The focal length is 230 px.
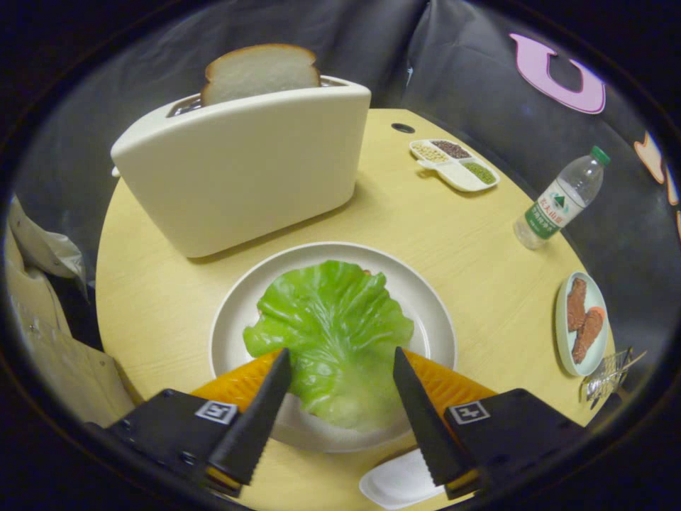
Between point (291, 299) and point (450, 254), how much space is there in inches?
7.79

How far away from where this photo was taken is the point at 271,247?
0.235m

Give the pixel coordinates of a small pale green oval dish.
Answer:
(562, 326)

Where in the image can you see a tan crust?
[260, 72]

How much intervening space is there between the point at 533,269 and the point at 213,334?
39.8cm

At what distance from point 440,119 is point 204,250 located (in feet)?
2.265

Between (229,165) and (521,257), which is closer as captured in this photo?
(229,165)

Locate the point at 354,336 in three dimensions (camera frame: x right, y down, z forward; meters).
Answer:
(0.008, 0.057, 0.135)

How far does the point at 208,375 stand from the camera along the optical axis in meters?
0.156

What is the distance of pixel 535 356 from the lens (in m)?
0.184

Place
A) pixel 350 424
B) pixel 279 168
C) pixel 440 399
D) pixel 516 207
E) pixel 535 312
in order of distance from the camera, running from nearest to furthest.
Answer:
pixel 440 399 → pixel 350 424 → pixel 279 168 → pixel 535 312 → pixel 516 207

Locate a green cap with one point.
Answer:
[600,155]

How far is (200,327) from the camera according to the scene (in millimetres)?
181

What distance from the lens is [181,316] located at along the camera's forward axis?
18.4cm

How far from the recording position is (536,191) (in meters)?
0.389

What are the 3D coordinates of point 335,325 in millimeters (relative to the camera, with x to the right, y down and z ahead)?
(-3, 49, 137)

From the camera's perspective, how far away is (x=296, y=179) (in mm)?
182

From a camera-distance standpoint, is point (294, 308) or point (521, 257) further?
point (521, 257)

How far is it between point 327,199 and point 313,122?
0.329ft

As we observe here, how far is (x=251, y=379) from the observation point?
0.096 m
